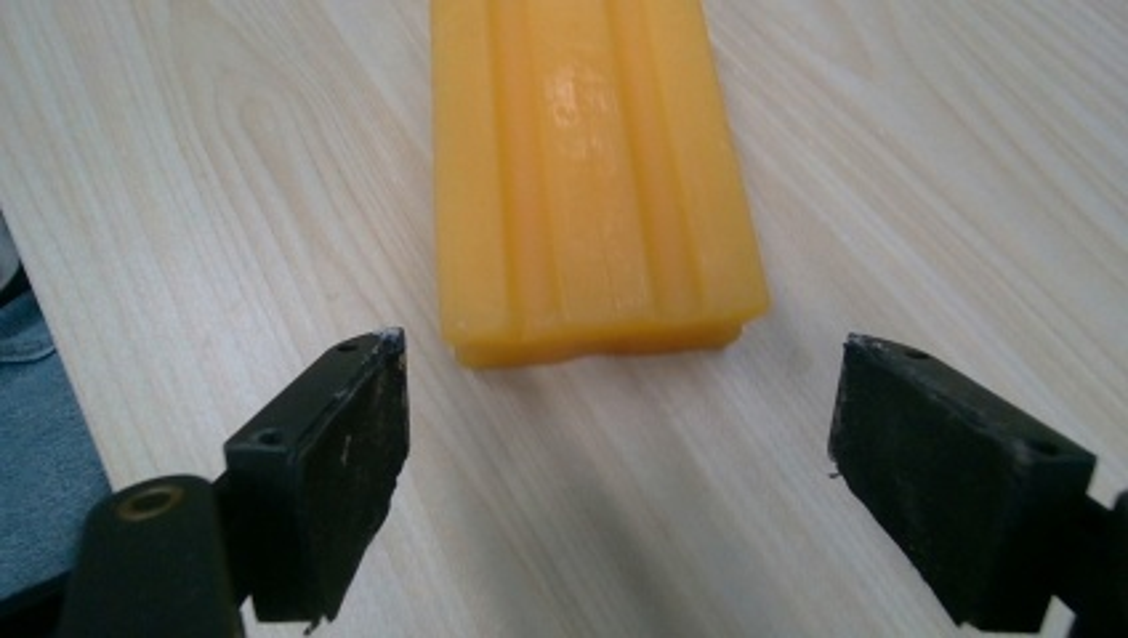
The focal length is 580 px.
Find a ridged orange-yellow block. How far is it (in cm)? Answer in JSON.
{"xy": [599, 256], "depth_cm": 12.7}
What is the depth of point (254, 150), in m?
0.17
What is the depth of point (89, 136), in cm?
16.9
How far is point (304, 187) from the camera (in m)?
0.17
